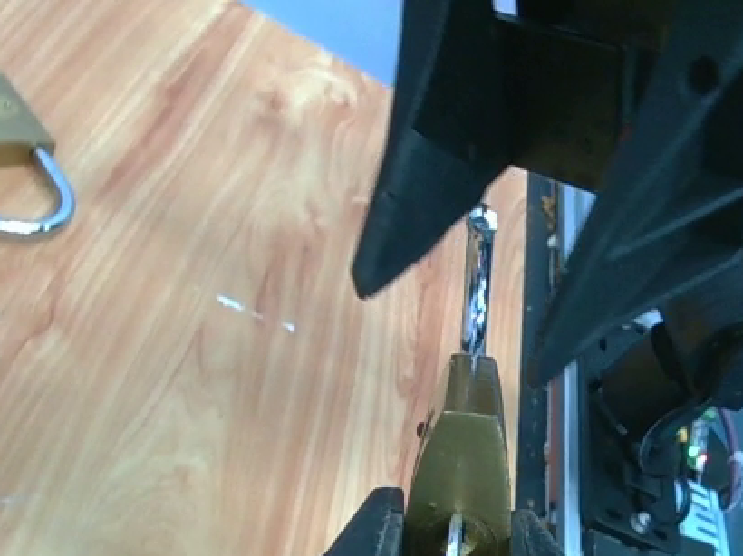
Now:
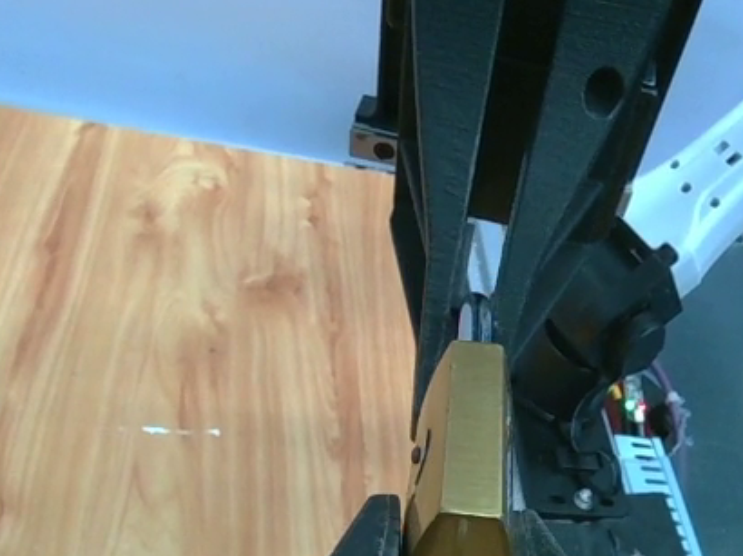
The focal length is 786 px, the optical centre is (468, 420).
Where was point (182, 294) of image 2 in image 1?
[289, 186]
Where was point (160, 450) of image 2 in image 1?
[229, 323]
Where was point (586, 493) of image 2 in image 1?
[644, 517]
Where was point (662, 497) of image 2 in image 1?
[711, 548]
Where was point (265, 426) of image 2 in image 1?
[340, 340]
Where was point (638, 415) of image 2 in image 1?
[699, 464]
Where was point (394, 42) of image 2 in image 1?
moved
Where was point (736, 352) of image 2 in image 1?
out of view
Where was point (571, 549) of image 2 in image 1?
out of view
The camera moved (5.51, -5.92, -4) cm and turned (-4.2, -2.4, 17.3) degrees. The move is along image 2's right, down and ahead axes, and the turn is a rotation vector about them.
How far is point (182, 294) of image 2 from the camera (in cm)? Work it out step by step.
Match in image 1: (289, 186)
Lens distortion: small
Corrected for the turn = (289, 186) rotated by (4.2, 2.4, -17.3) degrees = (249, 186)
Disparity in y = 186 - 294 = -108 px
Pixels from centre = 186 - 420 = -234 px
Depth = (focal length × move down - pixels from centre × move ahead) / disparity = (786 × (-5.92) - (-234) × (-4)) / (-108) = (-4653.12 - 936) / (-108) = -5589.12 / (-108) = 51.8 cm
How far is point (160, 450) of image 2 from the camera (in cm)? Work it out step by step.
Match in image 1: (229, 323)
Lens distortion: small
Corrected for the turn = (229, 323) rotated by (4.2, 2.4, -17.3) degrees = (236, 337)
Disparity in y = 337 - 450 = -113 px
Pixels from centre = 337 - 420 = -83 px
Depth = (focal length × move down - pixels from centre × move ahead) / disparity = (786 × (-5.92) - (-83) × (-4)) / (-113) = (-4653.12 - 332) / (-113) = -4985.12 / (-113) = 44.1 cm
